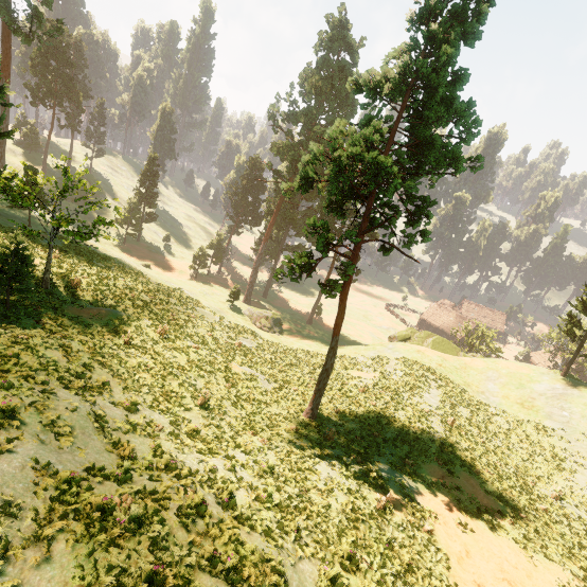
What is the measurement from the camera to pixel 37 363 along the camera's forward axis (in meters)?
11.7

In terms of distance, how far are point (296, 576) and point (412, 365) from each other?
30820 mm

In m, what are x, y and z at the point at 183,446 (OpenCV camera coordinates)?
(-4.08, 5.68, 12.32)

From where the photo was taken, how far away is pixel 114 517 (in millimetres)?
7112

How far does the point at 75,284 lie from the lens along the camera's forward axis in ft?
72.4

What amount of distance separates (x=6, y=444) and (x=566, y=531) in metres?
25.1

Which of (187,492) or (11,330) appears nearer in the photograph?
(187,492)

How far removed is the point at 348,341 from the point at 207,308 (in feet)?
88.6

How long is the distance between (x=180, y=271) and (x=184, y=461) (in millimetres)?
53097

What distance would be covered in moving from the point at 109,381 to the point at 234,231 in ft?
203

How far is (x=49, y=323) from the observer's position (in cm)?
1574

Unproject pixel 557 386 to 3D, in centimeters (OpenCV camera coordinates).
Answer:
(2662, 939, 3493)

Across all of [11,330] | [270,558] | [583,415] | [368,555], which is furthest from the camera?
[583,415]

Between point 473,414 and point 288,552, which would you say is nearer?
point 288,552

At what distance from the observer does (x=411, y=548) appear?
1217cm

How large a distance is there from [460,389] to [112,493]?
34.4 m

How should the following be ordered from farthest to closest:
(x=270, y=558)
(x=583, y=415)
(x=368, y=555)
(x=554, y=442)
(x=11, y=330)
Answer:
(x=583, y=415)
(x=554, y=442)
(x=11, y=330)
(x=368, y=555)
(x=270, y=558)

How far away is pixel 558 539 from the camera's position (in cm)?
1664

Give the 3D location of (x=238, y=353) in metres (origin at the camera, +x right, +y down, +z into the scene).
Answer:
(-4.60, 5.03, 28.13)

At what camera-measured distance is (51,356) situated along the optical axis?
41.4 ft

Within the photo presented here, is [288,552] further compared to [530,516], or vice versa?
[530,516]

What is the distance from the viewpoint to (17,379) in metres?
9.98

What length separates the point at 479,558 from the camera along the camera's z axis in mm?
13223
